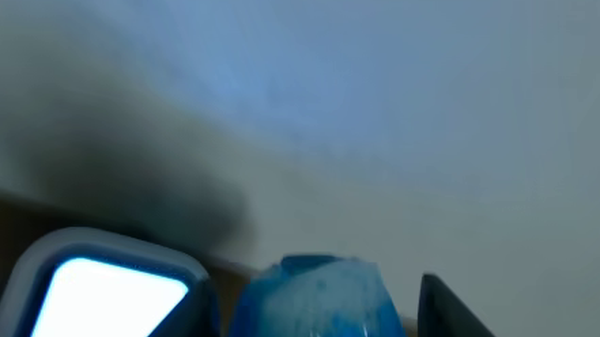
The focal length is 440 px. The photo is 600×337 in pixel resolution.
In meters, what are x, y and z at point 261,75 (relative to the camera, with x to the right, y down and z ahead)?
(-0.016, -0.041, 0.192)

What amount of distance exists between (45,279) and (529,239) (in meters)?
0.304

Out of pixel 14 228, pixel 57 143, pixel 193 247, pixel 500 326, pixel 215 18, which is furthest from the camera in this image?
pixel 500 326

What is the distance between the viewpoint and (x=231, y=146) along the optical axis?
224mm

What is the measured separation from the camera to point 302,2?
0.166m

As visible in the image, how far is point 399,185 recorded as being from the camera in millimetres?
258

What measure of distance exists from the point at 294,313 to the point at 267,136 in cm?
14.8

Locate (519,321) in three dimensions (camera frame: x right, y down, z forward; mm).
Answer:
(224, 156, 447)

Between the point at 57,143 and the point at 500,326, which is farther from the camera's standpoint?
the point at 500,326

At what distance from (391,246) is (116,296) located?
18.3 centimetres

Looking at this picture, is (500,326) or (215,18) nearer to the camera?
(215,18)

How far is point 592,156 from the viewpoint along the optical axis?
0.251 meters

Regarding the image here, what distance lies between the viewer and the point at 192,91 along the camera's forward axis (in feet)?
0.641

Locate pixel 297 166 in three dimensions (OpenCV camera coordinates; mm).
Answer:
(-1, -1, 239)

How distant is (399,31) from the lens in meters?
0.179

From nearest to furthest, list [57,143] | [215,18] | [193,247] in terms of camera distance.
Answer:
[215,18]
[57,143]
[193,247]

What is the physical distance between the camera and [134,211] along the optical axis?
260 mm

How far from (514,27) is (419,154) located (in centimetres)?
8.1

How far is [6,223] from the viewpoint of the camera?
253mm

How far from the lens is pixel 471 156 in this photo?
0.243 metres

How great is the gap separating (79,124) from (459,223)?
234 mm

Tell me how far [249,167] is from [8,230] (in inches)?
5.63

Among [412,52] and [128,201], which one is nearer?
[412,52]
